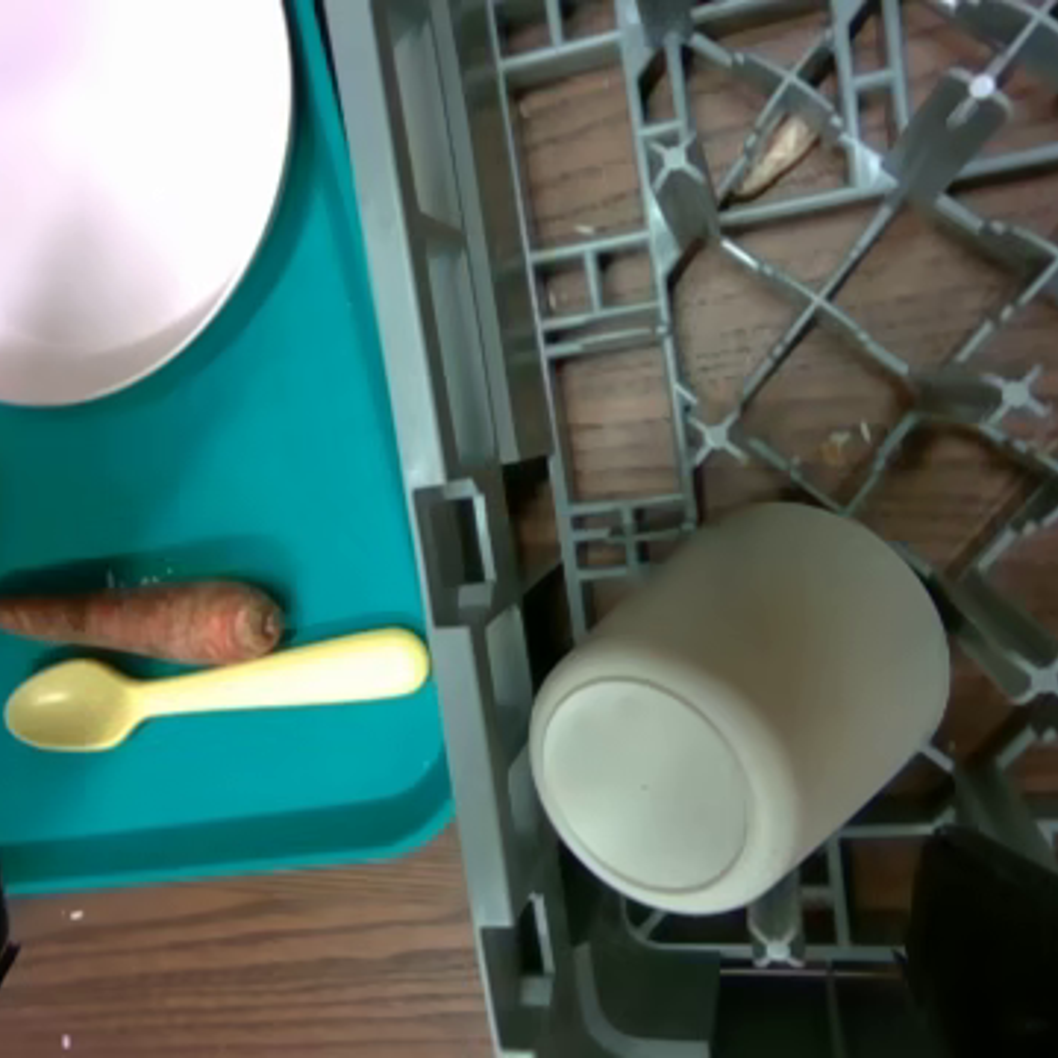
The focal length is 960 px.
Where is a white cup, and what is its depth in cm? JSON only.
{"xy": [739, 706], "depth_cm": 16.5}
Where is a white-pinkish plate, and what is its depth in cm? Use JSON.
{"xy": [45, 136], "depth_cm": 31.6}
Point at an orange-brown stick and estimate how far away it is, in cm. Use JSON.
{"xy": [210, 621], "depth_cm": 29.8}
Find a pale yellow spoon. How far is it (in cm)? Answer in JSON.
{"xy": [80, 703], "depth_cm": 33.4}
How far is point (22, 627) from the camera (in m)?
0.331
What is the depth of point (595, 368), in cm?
27.8
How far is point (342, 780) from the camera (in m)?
0.323
